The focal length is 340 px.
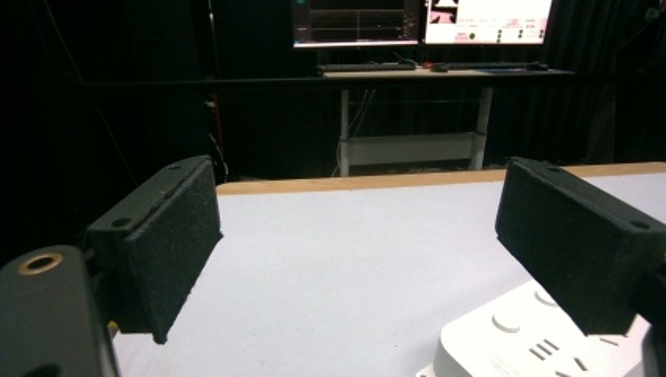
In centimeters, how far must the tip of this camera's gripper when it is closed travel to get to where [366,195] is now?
34.4

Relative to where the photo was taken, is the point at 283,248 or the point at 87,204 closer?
the point at 283,248

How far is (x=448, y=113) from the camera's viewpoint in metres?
2.260

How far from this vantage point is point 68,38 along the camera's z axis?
1.101 metres

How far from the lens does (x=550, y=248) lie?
83 millimetres

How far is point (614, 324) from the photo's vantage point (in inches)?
2.75

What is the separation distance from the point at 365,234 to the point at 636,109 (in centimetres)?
149.5

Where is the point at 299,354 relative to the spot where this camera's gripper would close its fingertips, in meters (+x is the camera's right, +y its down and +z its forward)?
(-0.032, 0.103, 0.105)

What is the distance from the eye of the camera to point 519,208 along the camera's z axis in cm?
9.4

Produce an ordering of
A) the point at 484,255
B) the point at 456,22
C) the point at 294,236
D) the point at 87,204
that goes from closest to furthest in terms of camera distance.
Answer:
the point at 484,255
the point at 294,236
the point at 87,204
the point at 456,22

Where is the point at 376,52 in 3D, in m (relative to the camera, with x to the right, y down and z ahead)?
(0.228, -0.724, 1.810)

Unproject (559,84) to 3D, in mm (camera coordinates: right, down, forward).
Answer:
(869, -402, 1297)

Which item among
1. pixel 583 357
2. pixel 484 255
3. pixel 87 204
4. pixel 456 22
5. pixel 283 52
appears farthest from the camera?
pixel 283 52

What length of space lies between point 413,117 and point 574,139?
1.062 m

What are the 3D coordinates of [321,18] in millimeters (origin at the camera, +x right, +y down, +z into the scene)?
(-57, -813, 1617)

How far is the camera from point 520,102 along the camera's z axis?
2473 mm

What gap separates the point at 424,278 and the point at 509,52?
2077 millimetres

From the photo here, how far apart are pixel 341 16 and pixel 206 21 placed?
809mm

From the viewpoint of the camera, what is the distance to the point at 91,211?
121.8cm

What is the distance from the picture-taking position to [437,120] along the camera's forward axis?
7.456 ft

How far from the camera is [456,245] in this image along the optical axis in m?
0.335

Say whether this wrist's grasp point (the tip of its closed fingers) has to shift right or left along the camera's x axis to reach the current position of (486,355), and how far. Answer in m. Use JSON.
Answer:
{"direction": "right", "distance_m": 0.070}

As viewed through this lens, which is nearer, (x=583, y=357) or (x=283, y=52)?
(x=583, y=357)

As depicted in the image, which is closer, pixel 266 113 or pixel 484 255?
pixel 484 255

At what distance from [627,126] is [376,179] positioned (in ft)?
4.433

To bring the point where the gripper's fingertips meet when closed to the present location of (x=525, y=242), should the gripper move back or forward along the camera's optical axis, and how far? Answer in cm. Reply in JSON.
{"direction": "back", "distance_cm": 2.0}

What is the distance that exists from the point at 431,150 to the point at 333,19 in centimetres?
90.6
